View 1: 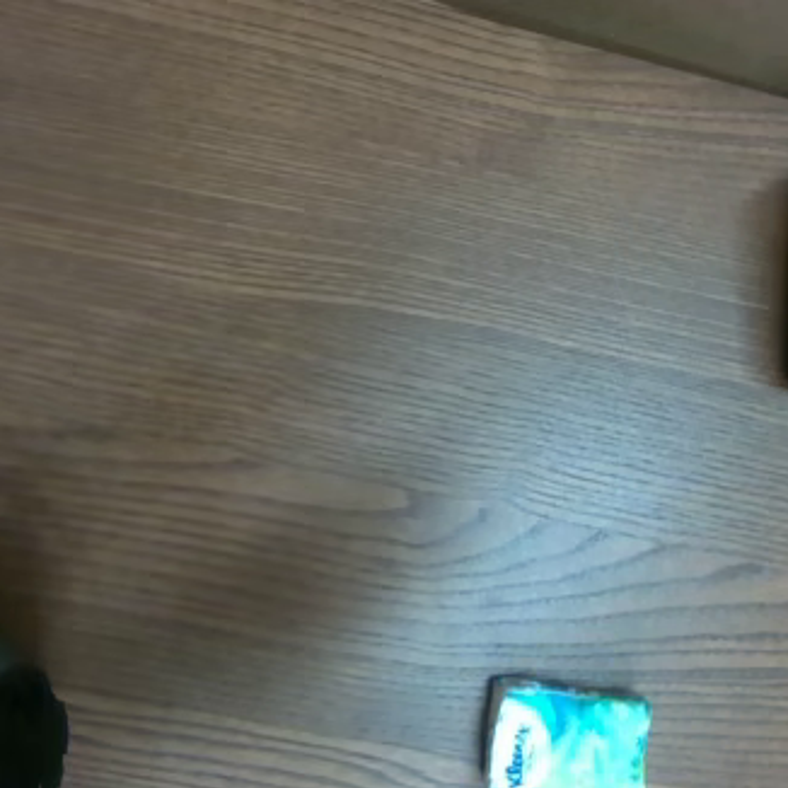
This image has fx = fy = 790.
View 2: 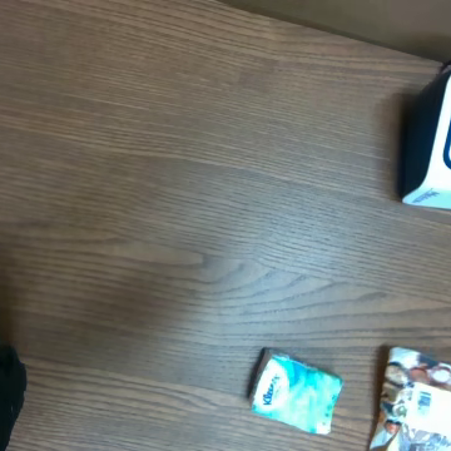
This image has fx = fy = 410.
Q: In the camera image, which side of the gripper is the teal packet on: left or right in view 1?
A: right
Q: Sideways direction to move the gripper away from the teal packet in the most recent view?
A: left
